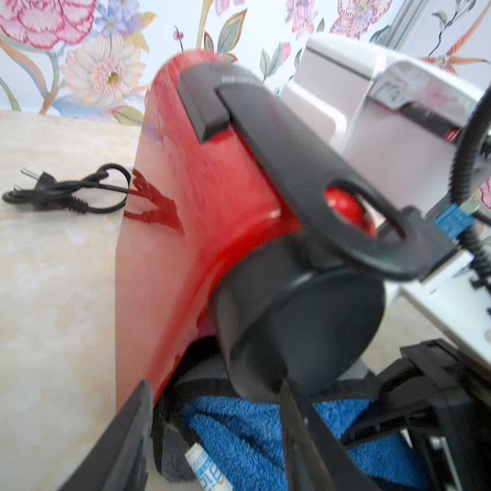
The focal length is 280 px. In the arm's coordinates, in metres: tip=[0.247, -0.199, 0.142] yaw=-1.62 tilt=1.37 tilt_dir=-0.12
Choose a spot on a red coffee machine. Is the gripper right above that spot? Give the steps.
Red coffee machine: pixel (253, 256)
Spot straight below the gripper: (219, 395)
Error right in the image ≈ -0.002 m
Error up in the image ≈ 0.023 m
Image right, in the arm's axes = (cos(yaw), sin(yaw)) = (cos(-1.62), sin(-1.62)) = (-0.049, -0.999)
Image up, in the arm's axes = (-sin(yaw), cos(yaw)) = (0.999, -0.049)
Move = error right · image right + error up · image up = -0.002 · (-0.049, -0.999) + 0.023 · (0.999, -0.049) = (0.023, 0.001) m
Goal = tip + move = (0.247, -0.199) + (0.023, 0.001) = (0.270, -0.198) m
Length of the move = √(0.023² + 0.001²) = 0.023 m
Lined up (within 0.02 m)? 0.023 ≥ 0.02, so no
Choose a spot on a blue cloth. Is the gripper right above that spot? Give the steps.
Blue cloth: pixel (256, 452)
Spot straight below the gripper: (219, 395)
Error right in the image ≈ 0.037 m
Error up in the image ≈ 0.002 m
Image right, in the arm's axes = (cos(yaw), sin(yaw)) = (cos(-1.62), sin(-1.62)) = (-0.049, -0.999)
Image up, in the arm's axes = (-sin(yaw), cos(yaw)) = (0.999, -0.049)
Move = error right · image right + error up · image up = 0.037 · (-0.049, -0.999) + 0.002 · (0.999, -0.049) = (0.000, -0.037) m
Goal = tip + move = (0.247, -0.199) + (0.000, -0.037) = (0.247, -0.236) m
Length of the move = √(0.000² + (-0.037)²) = 0.037 m
Lined up (within 0.02 m)? 0.037 ≥ 0.02, so no
